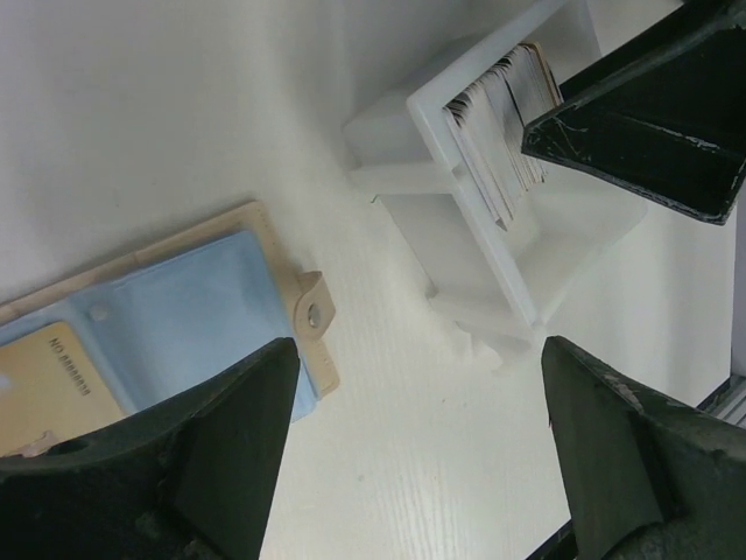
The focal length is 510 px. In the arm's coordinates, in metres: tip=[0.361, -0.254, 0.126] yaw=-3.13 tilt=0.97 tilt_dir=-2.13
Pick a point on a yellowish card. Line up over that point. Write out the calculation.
Yellowish card: at (20, 399)
Going straight down, the gripper lands at: (271, 301)
Offset right in the image ≈ -0.095 m
Offset up in the image ≈ -0.027 m
Image right, in the arm's axes = (cos(yaw), sin(yaw)) = (cos(-3.13), sin(-3.13)) = (-1.000, -0.012)
Image up, in the arm's axes = (-sin(yaw), cos(yaw)) = (0.012, -1.000)
Move = offset right * image right + offset up * image up = -0.095 * (-1.000, -0.012) + (-0.027) * (0.012, -1.000) = (0.095, 0.028) m
Target = tip + move = (0.361, -0.254) + (0.095, 0.028) = (0.456, -0.226) m
Distance to move = sqrt(0.095^2 + 0.028^2) = 0.099 m
Lined up to begin with (within 0.02 m)? 0.099 >= 0.02, so no
